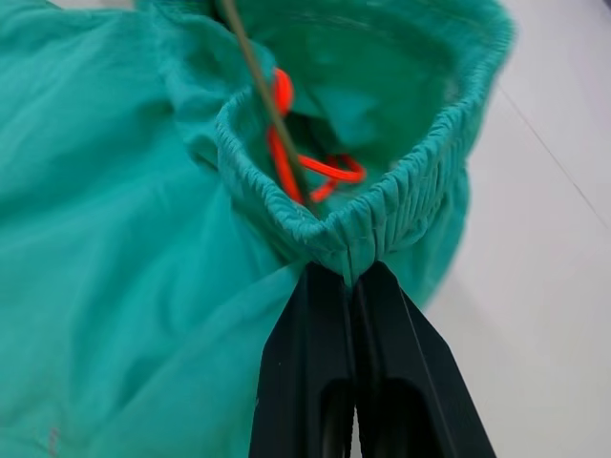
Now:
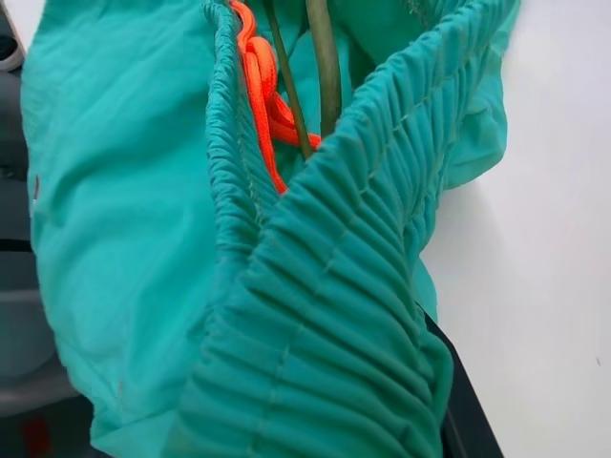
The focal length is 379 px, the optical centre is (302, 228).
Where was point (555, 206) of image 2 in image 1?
[466, 315]
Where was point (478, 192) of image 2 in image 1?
hidden
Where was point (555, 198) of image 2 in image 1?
[466, 307]
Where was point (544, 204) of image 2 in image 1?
[456, 314]
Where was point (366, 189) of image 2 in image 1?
moved
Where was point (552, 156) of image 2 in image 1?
[462, 265]
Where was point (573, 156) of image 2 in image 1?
[480, 264]
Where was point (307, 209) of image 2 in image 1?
moved
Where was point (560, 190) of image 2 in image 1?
[471, 298]
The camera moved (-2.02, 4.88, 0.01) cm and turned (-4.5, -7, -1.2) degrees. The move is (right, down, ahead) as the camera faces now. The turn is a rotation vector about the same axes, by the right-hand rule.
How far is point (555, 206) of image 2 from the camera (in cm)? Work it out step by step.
In image 1: (466, 315)
Lens distortion: small
Corrected for the turn = (466, 315) rotated by (4.5, 7, 1.2) degrees = (519, 293)
Disparity in y = 293 − 206 = 87 px
Pixels from centre = 293 − 228 = 65 px
Depth = (focal length × move down − pixels from centre × move ahead) ÷ disparity = (379 × 4.88 − 65 × 0.01) ÷ 87 = (1849.52 − 0.65) ÷ 87 = 1848.87 ÷ 87 = 21.3 cm
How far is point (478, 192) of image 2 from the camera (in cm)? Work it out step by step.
In image 1: hidden, so can't triangulate
Depth by eye ≈ 20.6 cm
